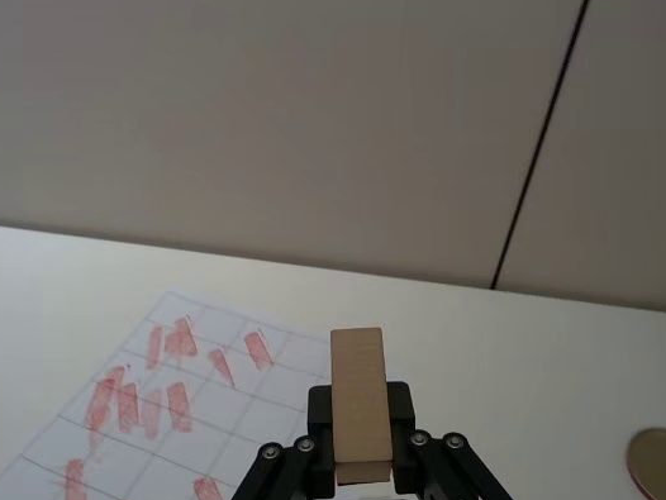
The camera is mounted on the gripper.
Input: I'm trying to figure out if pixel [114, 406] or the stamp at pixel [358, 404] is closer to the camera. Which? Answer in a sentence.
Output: Looking at pixel [114, 406] and the stamp at pixel [358, 404], the camera sits closer to the stamp at pixel [358, 404].
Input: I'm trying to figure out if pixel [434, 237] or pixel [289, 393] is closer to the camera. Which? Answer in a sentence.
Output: Looking at pixel [434, 237] and pixel [289, 393], the camera sits closer to pixel [289, 393].
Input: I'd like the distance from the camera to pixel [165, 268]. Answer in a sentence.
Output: From where the picture was taken, pixel [165, 268] is about 45.1 cm away.
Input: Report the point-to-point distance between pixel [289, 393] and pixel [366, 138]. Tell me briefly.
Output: The distance separating pixel [289, 393] and pixel [366, 138] is roughly 20.8 cm.
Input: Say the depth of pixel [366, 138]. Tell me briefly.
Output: The image puts pixel [366, 138] at a depth of 40.4 cm.
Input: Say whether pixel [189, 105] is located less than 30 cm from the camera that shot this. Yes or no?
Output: no
